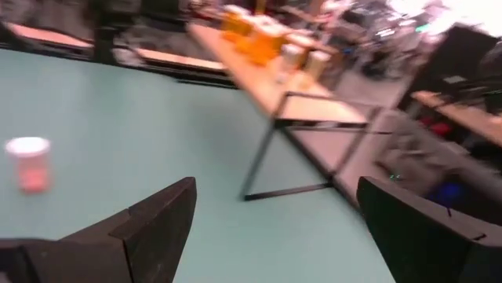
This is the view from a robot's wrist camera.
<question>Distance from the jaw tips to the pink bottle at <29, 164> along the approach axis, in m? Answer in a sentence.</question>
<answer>Measured along the approach axis, the fingertips are short of the pink bottle at <29, 164> by 0.135 meters.</answer>
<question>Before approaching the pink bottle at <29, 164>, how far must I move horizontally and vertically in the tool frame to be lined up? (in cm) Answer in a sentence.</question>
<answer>The alignment correction needed for the pink bottle at <29, 164> in the gripper frame is 23.9 centimeters to the left and 5.6 centimeters down.</answer>
